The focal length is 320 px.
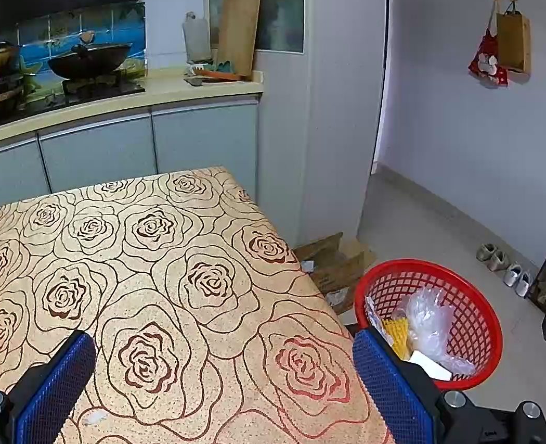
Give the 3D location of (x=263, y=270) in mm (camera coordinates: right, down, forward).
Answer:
(-10, 57, 375)

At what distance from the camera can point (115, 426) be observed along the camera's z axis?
19.3 cm

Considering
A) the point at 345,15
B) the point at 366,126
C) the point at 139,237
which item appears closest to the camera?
the point at 139,237

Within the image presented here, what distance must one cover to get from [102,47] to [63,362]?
109.0 cm

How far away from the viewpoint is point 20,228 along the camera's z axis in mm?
409

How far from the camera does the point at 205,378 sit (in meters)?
0.247

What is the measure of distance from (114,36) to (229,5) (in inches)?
21.08

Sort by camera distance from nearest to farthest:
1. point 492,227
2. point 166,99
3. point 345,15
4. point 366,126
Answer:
point 345,15
point 166,99
point 366,126
point 492,227

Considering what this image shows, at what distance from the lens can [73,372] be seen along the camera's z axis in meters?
0.080

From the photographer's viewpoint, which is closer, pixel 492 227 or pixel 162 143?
pixel 162 143

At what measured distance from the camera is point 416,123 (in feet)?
6.621

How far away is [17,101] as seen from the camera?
30.94 inches

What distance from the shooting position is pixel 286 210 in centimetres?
111.6

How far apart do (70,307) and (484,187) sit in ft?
6.934

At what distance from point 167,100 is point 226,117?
216mm

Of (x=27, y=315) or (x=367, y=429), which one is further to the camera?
(x=27, y=315)

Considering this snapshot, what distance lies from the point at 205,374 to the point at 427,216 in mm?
2015

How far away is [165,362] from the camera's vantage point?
10.02 inches

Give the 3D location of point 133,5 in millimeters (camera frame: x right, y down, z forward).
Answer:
(-569, -984, 1092)

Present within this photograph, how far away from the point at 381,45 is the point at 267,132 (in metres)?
0.504

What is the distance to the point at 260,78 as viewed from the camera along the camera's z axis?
102.6 centimetres

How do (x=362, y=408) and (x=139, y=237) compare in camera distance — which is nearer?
(x=362, y=408)

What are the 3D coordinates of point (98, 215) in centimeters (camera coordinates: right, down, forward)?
(-27.5, -1.3, 45.3)
